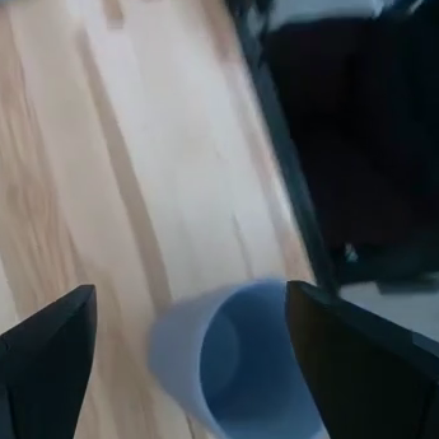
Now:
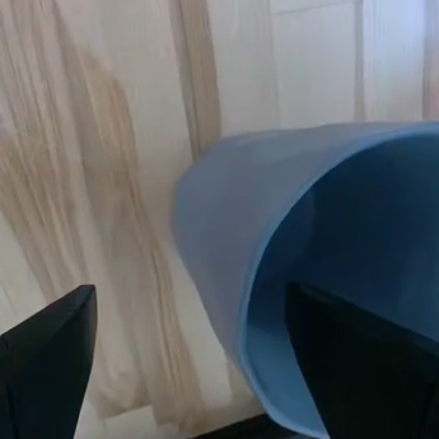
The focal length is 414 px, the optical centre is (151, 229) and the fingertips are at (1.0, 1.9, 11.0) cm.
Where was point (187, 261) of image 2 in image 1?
[163, 382]
